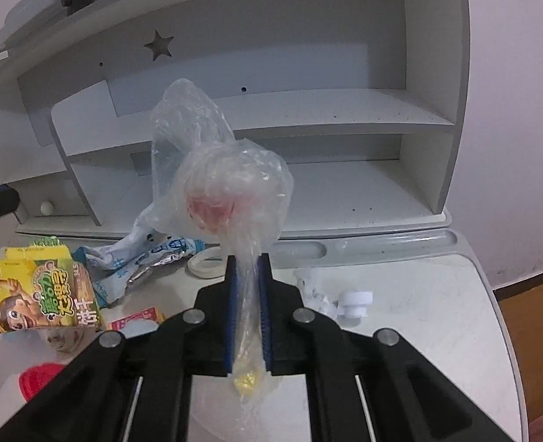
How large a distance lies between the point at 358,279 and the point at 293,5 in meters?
0.34

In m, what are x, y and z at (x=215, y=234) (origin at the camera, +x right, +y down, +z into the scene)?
(-0.025, 0.006, 0.122)

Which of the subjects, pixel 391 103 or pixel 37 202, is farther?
pixel 37 202

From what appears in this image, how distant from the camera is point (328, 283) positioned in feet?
0.83

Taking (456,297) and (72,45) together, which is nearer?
(456,297)

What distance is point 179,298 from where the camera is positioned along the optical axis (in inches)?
10.13

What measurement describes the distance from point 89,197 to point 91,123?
111mm

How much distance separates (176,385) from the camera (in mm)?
50

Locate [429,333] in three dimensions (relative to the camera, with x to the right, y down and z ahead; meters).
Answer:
(0.140, 0.100, 0.194)

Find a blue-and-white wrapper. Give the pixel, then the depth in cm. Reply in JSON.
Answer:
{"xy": [141, 253], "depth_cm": 25.5}

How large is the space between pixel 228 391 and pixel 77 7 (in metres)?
0.42

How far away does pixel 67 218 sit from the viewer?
0.38 metres

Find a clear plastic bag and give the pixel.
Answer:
(229, 183)

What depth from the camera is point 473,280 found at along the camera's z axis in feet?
0.72

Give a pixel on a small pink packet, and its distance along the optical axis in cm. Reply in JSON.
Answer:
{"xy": [135, 323], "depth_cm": 17.2}

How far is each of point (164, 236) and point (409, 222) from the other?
28.7 centimetres

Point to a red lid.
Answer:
[34,379]

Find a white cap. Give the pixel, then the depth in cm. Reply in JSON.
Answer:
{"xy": [353, 302], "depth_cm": 20.6}

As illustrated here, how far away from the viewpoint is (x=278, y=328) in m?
0.08

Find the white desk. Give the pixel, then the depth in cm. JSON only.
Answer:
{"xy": [444, 307], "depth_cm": 20.8}

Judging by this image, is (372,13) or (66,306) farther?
(372,13)

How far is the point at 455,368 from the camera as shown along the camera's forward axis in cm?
16.2

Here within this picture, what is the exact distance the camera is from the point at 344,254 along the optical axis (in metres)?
0.28
